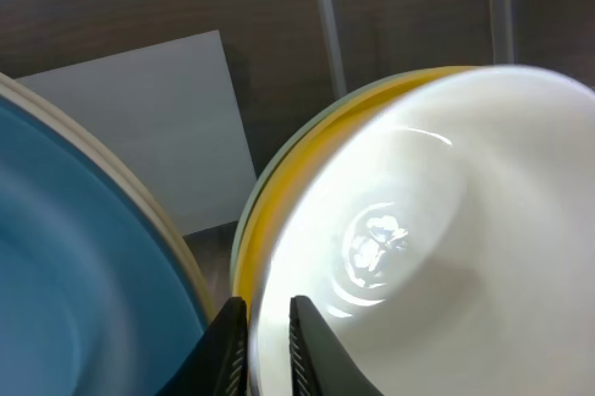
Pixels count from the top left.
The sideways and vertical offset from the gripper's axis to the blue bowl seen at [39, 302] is 0.078 m left and 0.024 m down.
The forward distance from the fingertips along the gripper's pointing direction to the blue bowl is 0.029 m.
